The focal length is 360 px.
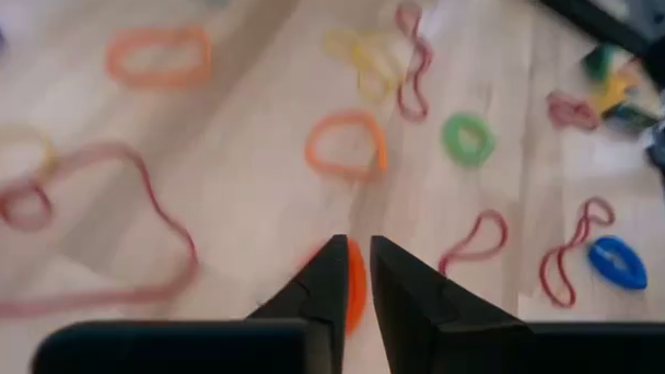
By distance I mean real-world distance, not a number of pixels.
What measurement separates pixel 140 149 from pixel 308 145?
0.105 metres

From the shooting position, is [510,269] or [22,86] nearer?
[22,86]

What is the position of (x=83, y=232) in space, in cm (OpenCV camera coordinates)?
(-12.5, 2.3, 17.5)

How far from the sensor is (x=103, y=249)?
175mm

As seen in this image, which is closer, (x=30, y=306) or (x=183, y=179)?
(x=30, y=306)

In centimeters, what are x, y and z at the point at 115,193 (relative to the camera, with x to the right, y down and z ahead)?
(-11.7, 0.3, 18.8)

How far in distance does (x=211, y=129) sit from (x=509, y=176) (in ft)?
0.823

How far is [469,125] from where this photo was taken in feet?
1.060

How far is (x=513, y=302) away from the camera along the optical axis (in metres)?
0.254

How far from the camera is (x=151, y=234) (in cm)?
18.6

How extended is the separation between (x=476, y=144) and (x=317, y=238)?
0.180 m

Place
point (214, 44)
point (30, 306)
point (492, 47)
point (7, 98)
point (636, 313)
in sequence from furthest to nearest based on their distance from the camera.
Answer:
point (492, 47)
point (636, 313)
point (214, 44)
point (7, 98)
point (30, 306)

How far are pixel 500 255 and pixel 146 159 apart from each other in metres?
0.254

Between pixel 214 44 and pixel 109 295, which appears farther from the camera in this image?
pixel 214 44

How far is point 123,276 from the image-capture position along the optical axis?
173 millimetres

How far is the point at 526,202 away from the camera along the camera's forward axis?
30.7 centimetres

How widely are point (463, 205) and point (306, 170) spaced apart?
0.128 metres

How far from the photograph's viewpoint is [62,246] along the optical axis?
16.9cm

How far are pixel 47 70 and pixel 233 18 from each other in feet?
0.428

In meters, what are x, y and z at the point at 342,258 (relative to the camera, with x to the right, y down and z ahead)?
(0.003, 0.018, 0.087)

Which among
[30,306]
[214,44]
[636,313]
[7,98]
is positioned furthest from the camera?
[636,313]

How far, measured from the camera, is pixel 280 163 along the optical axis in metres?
0.234

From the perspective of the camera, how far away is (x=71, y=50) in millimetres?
214
